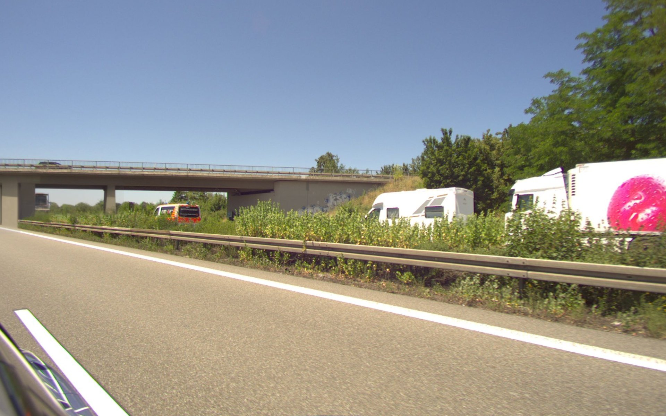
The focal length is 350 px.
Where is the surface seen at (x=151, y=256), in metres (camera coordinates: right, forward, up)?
(-5.95, 11.70, -1.61)

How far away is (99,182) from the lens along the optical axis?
41.1 metres

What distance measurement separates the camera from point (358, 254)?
730cm

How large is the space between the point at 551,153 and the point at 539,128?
1966 millimetres

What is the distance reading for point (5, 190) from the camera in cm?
4578

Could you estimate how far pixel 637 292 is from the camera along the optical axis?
15.7ft

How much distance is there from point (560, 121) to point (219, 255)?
81.6 feet

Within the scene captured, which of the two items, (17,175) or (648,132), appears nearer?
(648,132)

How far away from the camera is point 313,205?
4336cm

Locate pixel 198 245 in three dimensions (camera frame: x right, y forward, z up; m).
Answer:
(-4.89, 13.09, -1.44)

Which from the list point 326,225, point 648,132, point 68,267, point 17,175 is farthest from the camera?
point 17,175

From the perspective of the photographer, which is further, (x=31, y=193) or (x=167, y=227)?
(x=31, y=193)

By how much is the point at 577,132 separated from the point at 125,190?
5102cm

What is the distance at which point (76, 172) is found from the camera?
1537 inches

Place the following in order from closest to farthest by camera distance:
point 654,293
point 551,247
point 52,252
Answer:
point 654,293 < point 551,247 < point 52,252

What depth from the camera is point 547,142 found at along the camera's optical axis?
24.0 m

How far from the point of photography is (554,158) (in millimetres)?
24502

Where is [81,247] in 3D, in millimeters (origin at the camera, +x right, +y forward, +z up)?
(-10813, 15196, -1729)

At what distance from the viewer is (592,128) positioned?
24.2 m

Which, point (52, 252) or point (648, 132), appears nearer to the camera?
point (52, 252)

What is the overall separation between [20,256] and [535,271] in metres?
15.5

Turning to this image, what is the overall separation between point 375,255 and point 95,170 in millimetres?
42882

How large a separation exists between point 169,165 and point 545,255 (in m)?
41.7
